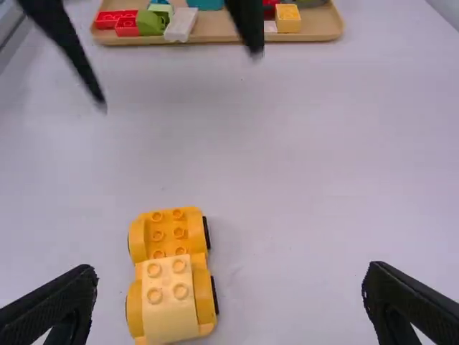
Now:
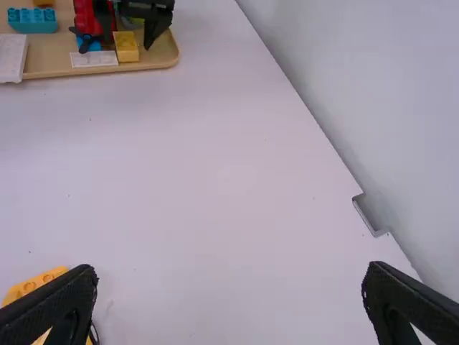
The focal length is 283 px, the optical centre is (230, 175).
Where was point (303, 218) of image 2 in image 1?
out of view
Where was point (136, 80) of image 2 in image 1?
[294, 50]
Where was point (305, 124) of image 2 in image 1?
out of view
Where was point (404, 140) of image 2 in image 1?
out of view
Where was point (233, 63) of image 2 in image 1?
[409, 42]
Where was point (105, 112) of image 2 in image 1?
[259, 74]
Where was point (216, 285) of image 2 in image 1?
hidden
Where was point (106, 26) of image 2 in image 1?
out of view
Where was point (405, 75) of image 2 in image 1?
out of view
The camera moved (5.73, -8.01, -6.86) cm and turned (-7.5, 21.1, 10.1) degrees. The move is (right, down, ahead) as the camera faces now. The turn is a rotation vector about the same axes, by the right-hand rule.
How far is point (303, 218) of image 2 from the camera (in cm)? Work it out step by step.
Same point in image 1: out of view, so can't triangulate
Depth by eye ≈ 38.7 cm
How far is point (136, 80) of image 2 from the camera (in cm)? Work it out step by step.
Same point in image 1: (294, 50)
Lens distortion: small
Without the rotation = (294, 50) rotated by (7.5, -21.1, -10.1) degrees = (161, 2)
Disparity in y = 2 - 80 = -78 px
Pixels from centre = 2 - 175 = -173 px
Depth = (focal length * move down - pixels from centre * move ahead) / disparity = (283 * (-8.01) - (-173) * (-6.86)) / (-78) = (-2266.83 - 1186.78) / (-78) = -3453.61 / (-78) = 44.3 cm
